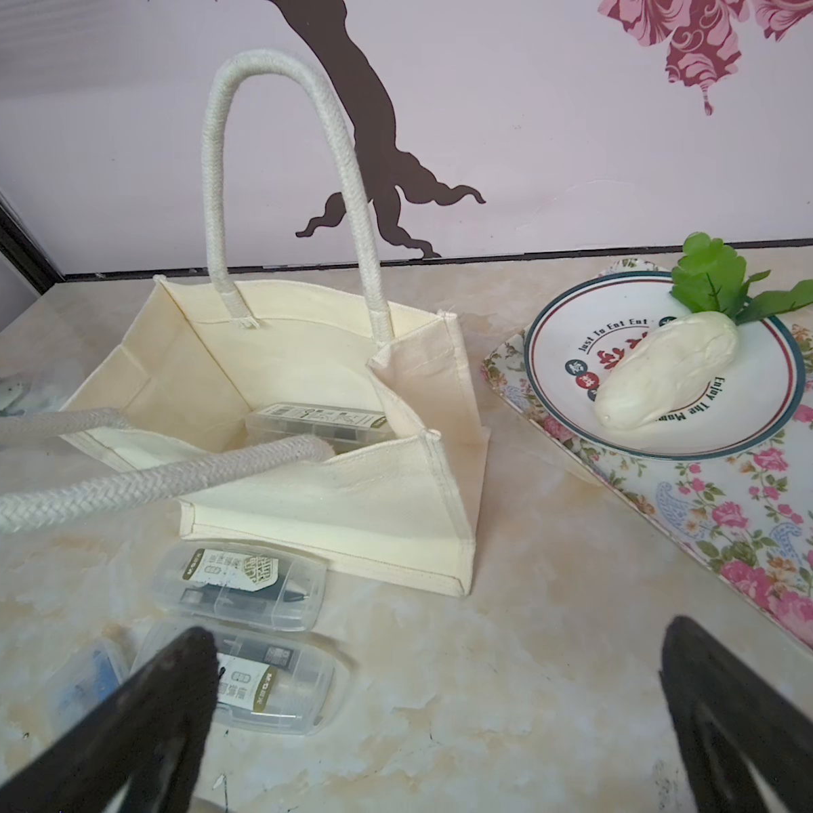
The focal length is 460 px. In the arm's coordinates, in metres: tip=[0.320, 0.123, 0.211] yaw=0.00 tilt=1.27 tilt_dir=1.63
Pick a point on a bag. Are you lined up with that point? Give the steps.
Bag: pixel (227, 348)
Where the gripper would land if lowered vertically: (515, 797)
Offset right in the image ~ -0.181 m
Offset up in the image ~ 0.236 m
Image right, in the arm's axes = (cos(yaw), sin(yaw)) = (cos(0.00), sin(0.00)) = (1.000, 0.000)
Image up, in the arm's axes = (-sin(yaw), cos(yaw)) = (0.000, 1.000)
Move = offset right * image right + offset up * image up = -0.181 * (1.000, 0.000) + 0.236 * (0.000, 1.000) = (-0.181, 0.236) m
New position = tip + move = (0.320, 0.123) + (-0.181, 0.236) = (0.139, 0.359) m
Distance to move = sqrt((-0.181)**2 + 0.236**2) = 0.297 m
Lined up (within 0.02 m)? 0.297 >= 0.02, so no
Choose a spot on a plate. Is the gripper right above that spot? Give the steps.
Plate: pixel (593, 323)
Where the gripper would land if lowered vertically: (515, 797)
Offset right in the image ~ 0.110 m
Offset up in the image ~ 0.310 m
Image right, in the arm's axes = (cos(yaw), sin(yaw)) = (cos(0.00), sin(0.00)) = (1.000, 0.000)
Image up, in the arm's axes = (-sin(yaw), cos(yaw)) = (0.000, 1.000)
Move = offset right * image right + offset up * image up = 0.110 * (1.000, 0.000) + 0.310 * (0.000, 1.000) = (0.110, 0.310) m
New position = tip + move = (0.320, 0.123) + (0.110, 0.310) = (0.430, 0.433) m
Distance to move = sqrt(0.110**2 + 0.310**2) = 0.329 m
Lined up (within 0.02 m)? 0.329 >= 0.02, so no
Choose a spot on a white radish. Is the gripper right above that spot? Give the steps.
White radish: pixel (683, 351)
Where the gripper would land if lowered vertically: (515, 797)
Offset right in the image ~ 0.151 m
Offset up in the image ~ 0.221 m
Image right, in the arm's axes = (cos(yaw), sin(yaw)) = (cos(0.00), sin(0.00)) = (1.000, 0.000)
Image up, in the arm's axes = (-sin(yaw), cos(yaw)) = (0.000, 1.000)
Move = offset right * image right + offset up * image up = 0.151 * (1.000, 0.000) + 0.221 * (0.000, 1.000) = (0.151, 0.221) m
New position = tip + move = (0.320, 0.123) + (0.151, 0.221) = (0.471, 0.344) m
Distance to move = sqrt(0.151**2 + 0.221**2) = 0.268 m
Lined up (within 0.02 m)? 0.268 >= 0.02, so no
